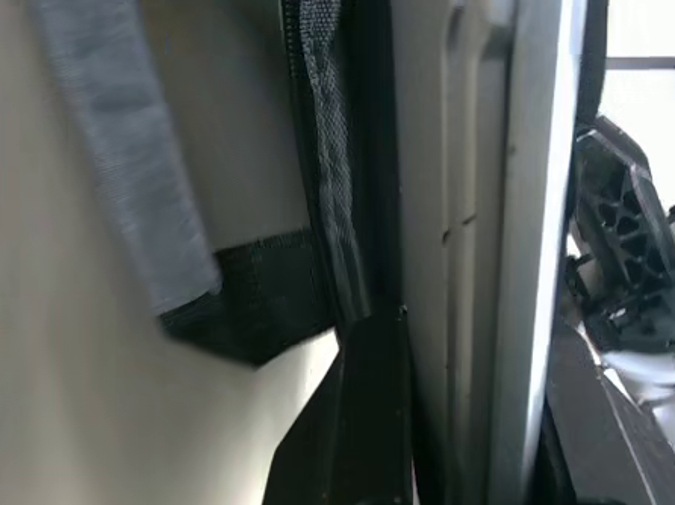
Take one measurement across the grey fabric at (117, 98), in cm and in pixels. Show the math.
True size: about 1.4 cm
Edge pixels: (75, 113), (158, 84)
Size in the image = sqrt((158 - 75)^2 + (113 - 84)^2) = 88 px
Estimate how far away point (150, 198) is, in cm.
9.8
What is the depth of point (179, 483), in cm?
11.2
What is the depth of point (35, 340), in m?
0.080
